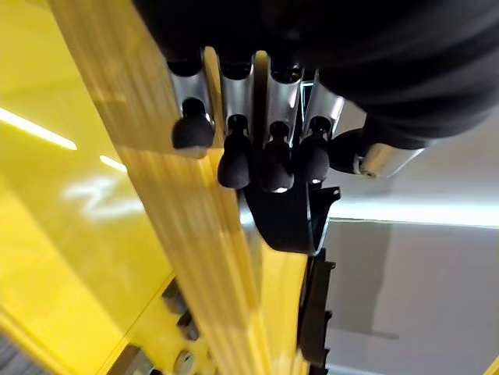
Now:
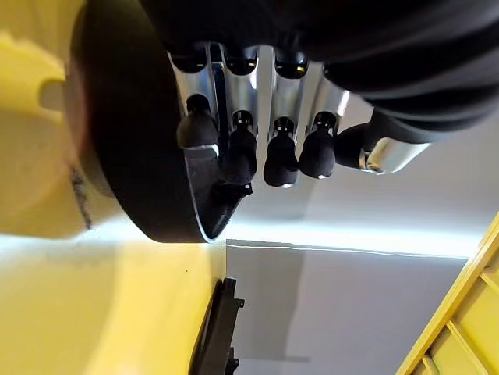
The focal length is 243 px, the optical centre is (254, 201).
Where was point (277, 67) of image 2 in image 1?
on the gripper
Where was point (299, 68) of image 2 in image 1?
on the gripper
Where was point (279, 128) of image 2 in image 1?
moved
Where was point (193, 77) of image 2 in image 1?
on the gripper
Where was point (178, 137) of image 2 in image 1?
on the gripper
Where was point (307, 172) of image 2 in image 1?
on the gripper
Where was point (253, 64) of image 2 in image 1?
on the gripper
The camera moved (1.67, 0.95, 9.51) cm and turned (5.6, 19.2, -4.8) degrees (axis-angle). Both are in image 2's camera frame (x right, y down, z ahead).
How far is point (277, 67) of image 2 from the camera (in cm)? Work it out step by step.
In image 1: it moves with the camera, so can't triangulate
Depth by eye ≈ 9.8 cm
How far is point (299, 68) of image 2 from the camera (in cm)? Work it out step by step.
In image 1: it moves with the camera, so can't triangulate
Depth by eye ≈ 9.6 cm
